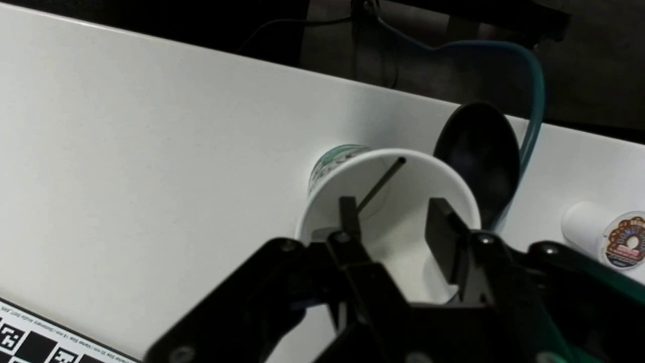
which is deeper pixel (602, 269) or pixel (67, 336)
A. pixel (602, 269) B. pixel (67, 336)
B
So how far away from us is the black spoon at (476, 146) in this picture?
A. 4.3 inches B. 9.4 inches
B
What's the camera's distance to pixel (211, 222)?
A. 1.6 inches B. 10.8 inches C. 5.7 inches D. 3.0 inches
B
How far apart are pixel (351, 324) and the black spoon at (476, 146) in real space, point to point?
A. 7.3 inches B. 11.5 inches C. 18.2 inches
A
Please determine how far apart pixel (532, 56) and pixel (211, 222) are.
A. 56.2 inches B. 11.8 inches C. 122.5 inches D. 25.8 inches
B
If I'm looking through this camera, how far away is pixel (28, 266)?
A. 17.3 inches B. 28.6 inches C. 10.5 inches
C
Based on this photo, what's the distance between pixel (28, 266) and pixel (67, 336)?
A. 3.7 inches B. 2.3 inches
B
